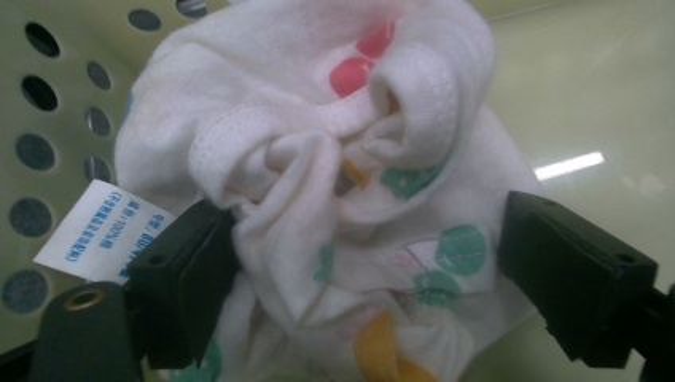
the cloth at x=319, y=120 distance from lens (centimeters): 7.3
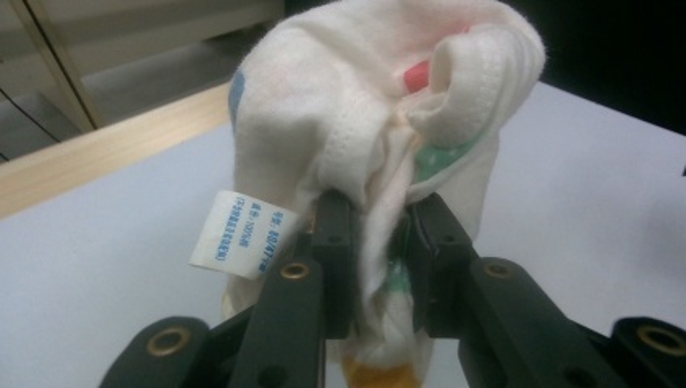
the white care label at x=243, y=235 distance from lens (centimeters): 9.1
